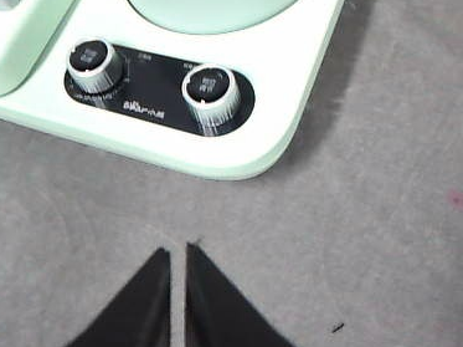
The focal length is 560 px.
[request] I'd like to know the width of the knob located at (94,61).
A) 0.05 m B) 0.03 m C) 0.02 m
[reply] B) 0.03 m
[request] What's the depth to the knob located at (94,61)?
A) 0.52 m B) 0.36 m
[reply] B) 0.36 m
